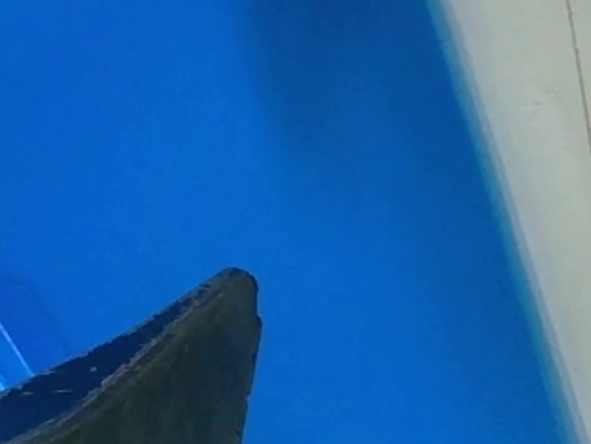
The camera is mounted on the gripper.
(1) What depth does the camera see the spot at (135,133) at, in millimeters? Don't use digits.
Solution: Two hundred twelve millimetres
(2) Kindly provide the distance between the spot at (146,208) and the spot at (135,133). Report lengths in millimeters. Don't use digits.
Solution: Twenty-five millimetres
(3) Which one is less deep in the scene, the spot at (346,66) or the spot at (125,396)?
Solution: The spot at (125,396)
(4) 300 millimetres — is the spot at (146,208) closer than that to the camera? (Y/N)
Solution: Y
